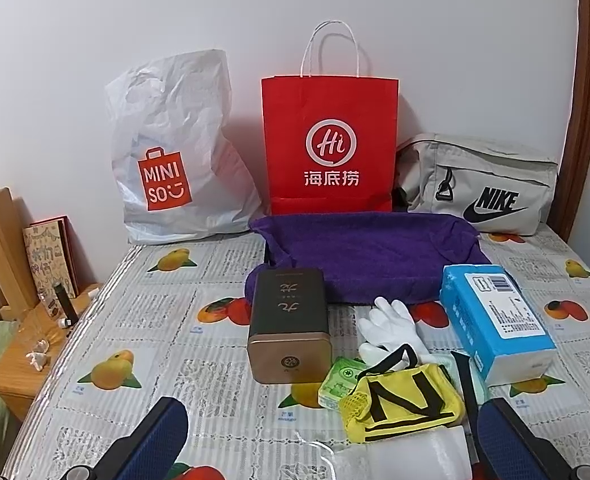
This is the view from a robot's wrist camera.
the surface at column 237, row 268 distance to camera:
53.3 centimeters
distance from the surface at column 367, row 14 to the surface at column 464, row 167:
36.2 centimeters
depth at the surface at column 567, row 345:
34.4 centimeters
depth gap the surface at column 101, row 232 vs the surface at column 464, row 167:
21.6 centimeters
